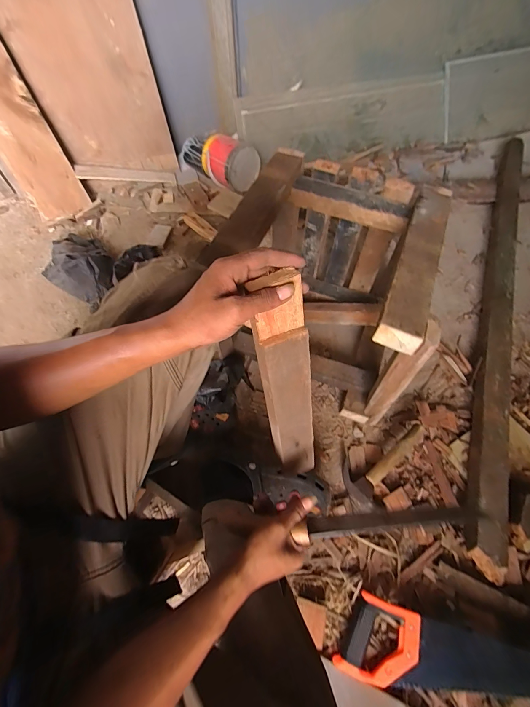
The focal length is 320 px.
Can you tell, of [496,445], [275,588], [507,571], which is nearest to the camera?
[275,588]

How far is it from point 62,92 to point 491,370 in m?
1.53

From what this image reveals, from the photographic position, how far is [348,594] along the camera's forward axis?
23.29 inches

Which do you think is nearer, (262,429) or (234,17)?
(262,429)

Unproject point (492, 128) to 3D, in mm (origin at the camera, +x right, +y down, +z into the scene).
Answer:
(993, -982, 1374)

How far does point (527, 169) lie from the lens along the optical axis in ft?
4.10

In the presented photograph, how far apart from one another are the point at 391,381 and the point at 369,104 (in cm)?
127.6

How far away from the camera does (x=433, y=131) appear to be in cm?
131.9

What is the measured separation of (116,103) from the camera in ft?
3.54

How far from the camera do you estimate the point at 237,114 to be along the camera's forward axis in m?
1.21

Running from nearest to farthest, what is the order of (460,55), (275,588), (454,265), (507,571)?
(275,588)
(507,571)
(454,265)
(460,55)

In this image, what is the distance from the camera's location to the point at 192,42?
118.6cm

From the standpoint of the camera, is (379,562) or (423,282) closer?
(423,282)

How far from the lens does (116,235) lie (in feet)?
3.67

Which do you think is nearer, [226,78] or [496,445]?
[496,445]

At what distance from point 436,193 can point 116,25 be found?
1076 mm

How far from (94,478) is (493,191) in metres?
1.50

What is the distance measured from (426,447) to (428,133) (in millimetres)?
1321

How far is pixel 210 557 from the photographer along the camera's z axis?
0.52m

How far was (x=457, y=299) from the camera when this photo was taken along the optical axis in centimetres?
95.2

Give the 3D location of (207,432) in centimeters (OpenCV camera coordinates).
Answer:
(-12.9, 17.9, 71.4)

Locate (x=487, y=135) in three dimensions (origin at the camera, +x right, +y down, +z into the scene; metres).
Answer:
(0.966, -0.946, 1.370)

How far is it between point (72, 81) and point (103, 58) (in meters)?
0.13
